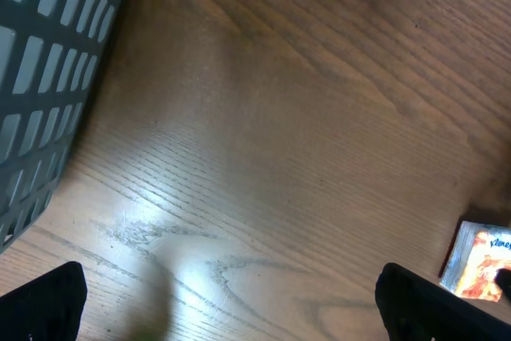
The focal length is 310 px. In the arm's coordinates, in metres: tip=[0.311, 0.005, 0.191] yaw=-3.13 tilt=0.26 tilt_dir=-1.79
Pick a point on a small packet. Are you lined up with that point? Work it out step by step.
Small packet: at (488, 244)
Spot straight below the gripper: (215, 164)
Gap right in the picture ≈ 0.264 m
Gap up in the picture ≈ -0.075 m
Picture right, in the arm's axes = (cos(yaw), sin(yaw)) = (cos(-3.13), sin(-3.13)) = (-1.000, -0.012)
Picture up, in the arm's axes = (-sin(yaw), cos(yaw)) = (0.012, -1.000)
Move = gap right × picture right + gap up × picture up = 0.264 × (-1.000, -0.012) + (-0.075) × (0.012, -1.000) = (-0.265, 0.072) m
Target = tip + move = (0.311, 0.005) + (-0.265, 0.072) = (0.046, 0.077) m
Length of the move = √((-0.265)² + 0.072²) = 0.275 m
Lined up (within 0.02 m)? 0.275 ≥ 0.02, so no
